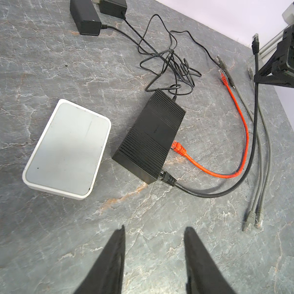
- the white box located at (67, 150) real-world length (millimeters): 105
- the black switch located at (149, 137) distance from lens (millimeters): 248
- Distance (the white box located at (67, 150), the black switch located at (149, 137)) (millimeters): 111
